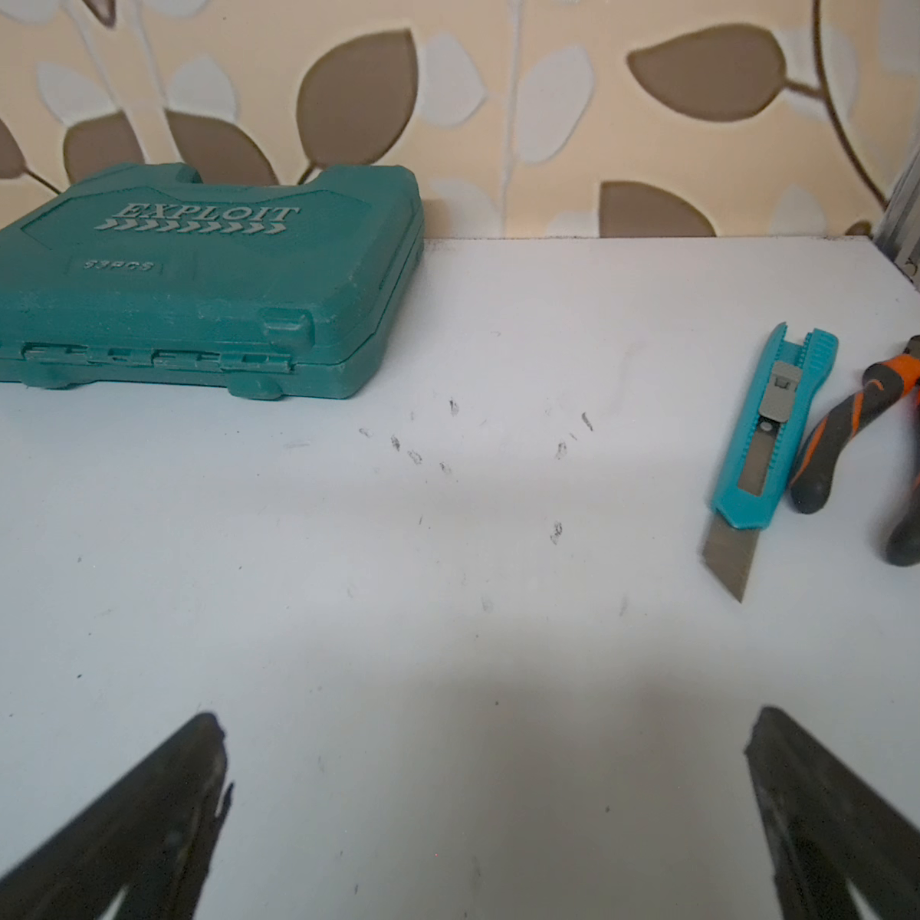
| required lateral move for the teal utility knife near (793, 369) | right |
